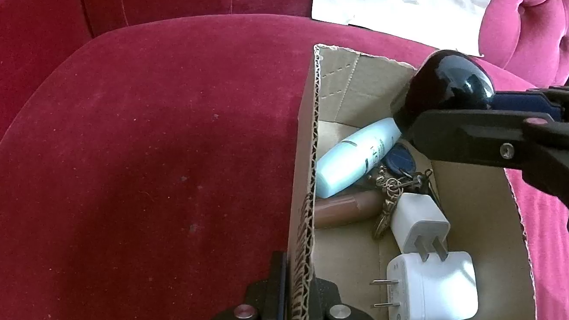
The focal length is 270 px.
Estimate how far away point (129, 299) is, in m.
0.125
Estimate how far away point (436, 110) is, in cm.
8.3
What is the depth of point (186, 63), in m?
0.240
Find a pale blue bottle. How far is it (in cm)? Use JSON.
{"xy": [357, 156], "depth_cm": 15.1}
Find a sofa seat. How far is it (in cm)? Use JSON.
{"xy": [143, 173], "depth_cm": 16.9}
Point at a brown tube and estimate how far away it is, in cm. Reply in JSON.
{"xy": [346, 210], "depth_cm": 14.8}
